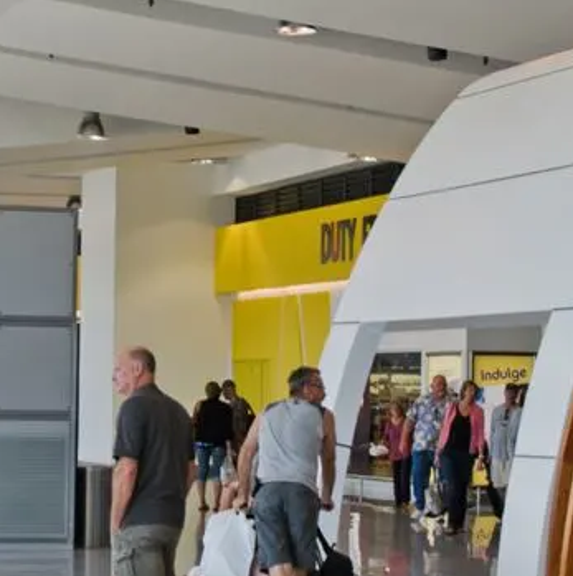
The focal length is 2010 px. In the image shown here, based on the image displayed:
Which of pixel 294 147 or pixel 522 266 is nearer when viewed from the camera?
pixel 522 266

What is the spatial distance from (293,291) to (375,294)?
1121 centimetres

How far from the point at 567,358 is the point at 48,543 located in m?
8.41

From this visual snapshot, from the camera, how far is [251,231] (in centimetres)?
2601

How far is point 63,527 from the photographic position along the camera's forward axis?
1952 centimetres

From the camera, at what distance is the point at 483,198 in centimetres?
1399

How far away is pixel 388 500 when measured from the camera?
90.7 ft

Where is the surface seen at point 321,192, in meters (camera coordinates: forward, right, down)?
(25.87, 0.44, -1.23)

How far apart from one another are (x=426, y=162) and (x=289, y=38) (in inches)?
54.3

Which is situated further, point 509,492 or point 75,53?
point 75,53

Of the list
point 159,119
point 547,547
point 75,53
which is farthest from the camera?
point 159,119

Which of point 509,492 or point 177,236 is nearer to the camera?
point 509,492

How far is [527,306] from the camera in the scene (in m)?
13.0

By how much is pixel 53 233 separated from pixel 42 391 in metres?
1.55

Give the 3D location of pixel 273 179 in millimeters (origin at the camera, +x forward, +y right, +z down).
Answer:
(24633, -163, -1335)

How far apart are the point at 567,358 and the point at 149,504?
403 centimetres

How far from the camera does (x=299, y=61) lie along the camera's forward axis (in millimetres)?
15762

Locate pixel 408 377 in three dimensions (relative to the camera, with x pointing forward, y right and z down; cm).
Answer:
(2765, 167, 122)

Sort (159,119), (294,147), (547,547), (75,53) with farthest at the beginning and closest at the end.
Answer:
(294,147)
(159,119)
(75,53)
(547,547)

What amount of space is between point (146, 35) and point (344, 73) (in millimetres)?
1867

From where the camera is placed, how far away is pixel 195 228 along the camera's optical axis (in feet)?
85.0

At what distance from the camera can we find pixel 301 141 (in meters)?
19.6

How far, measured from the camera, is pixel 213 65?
16018 mm
